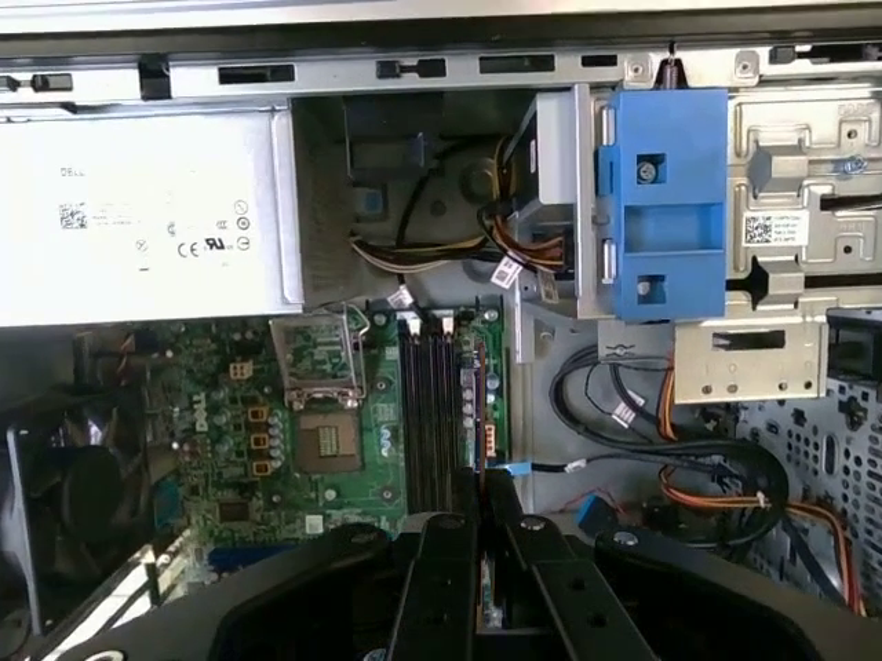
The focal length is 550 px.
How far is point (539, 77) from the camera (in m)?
0.19
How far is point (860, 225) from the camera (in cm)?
20.6
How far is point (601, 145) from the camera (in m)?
0.20
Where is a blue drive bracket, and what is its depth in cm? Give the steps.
Pixel: (663, 165)
Edge pixels: (662, 91), (662, 318)
Size in the image = 318 - 91 = 227 px
Real size: about 8.1 cm
Distance = focal length * real size / size in the image = 550 * 8.1 / 227 = 19.6 cm
